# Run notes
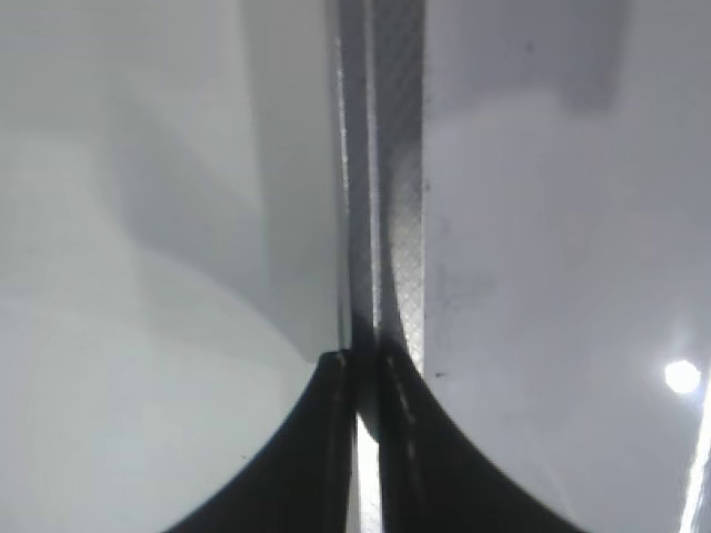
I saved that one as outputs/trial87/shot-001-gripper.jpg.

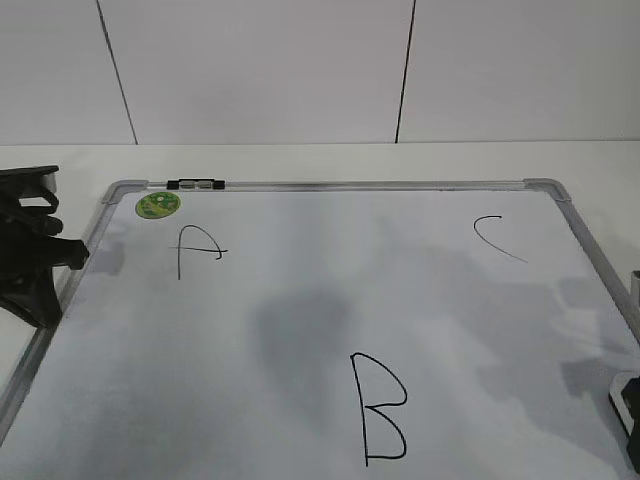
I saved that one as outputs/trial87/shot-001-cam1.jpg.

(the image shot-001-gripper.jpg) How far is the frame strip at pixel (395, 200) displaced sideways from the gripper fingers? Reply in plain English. The sideways correction needed to align the end effector with the frame strip at pixel (395, 200) is 0.006 m to the right.
